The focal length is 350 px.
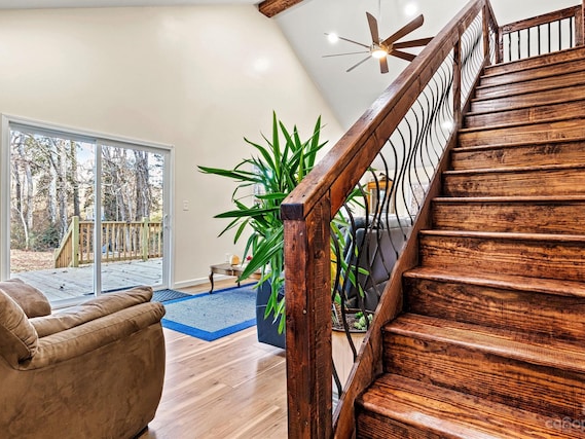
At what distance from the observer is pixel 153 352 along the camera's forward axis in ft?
5.42

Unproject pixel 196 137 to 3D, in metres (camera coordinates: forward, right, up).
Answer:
(5.17, -1.39, 1.20)

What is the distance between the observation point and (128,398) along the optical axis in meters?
1.52

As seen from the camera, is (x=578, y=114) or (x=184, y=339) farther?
(x=184, y=339)

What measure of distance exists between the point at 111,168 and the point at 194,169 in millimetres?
1100

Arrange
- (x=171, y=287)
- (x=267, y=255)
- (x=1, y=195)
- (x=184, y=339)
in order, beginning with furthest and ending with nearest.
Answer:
(x=171, y=287) > (x=1, y=195) > (x=184, y=339) > (x=267, y=255)

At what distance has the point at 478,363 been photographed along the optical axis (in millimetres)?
1111

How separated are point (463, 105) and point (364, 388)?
255 centimetres

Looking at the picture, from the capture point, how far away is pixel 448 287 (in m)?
1.36

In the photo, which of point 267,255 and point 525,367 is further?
point 267,255

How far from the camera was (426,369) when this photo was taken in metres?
1.21

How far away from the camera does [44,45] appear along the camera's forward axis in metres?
3.65

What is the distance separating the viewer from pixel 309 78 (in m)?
7.40

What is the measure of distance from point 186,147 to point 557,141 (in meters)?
4.38

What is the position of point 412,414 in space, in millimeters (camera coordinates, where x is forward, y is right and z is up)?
(1032, 360, -584)

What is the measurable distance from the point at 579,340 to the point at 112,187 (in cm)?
467

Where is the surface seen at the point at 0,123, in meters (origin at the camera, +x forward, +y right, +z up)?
(3.40, -2.74, 0.90)

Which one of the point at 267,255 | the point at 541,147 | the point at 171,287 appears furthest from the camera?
the point at 171,287

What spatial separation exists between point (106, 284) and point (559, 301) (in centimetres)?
456

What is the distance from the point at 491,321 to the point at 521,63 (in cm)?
307

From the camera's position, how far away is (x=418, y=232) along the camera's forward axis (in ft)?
5.39

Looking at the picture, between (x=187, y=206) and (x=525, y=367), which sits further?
(x=187, y=206)

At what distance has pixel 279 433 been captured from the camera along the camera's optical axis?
1620 mm
